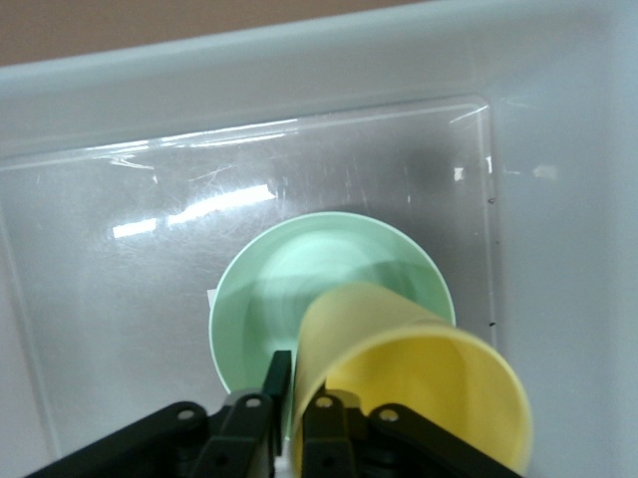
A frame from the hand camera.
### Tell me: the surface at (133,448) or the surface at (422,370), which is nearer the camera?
the surface at (133,448)

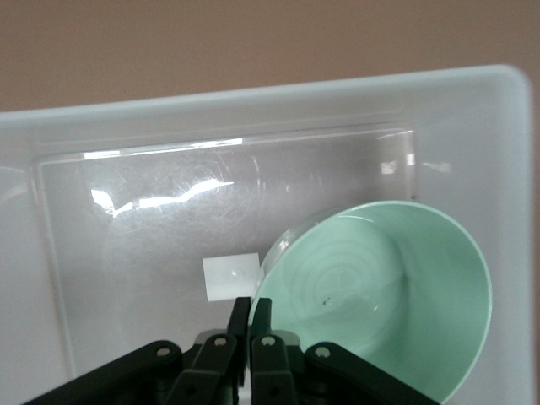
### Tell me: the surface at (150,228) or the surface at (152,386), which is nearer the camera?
the surface at (152,386)

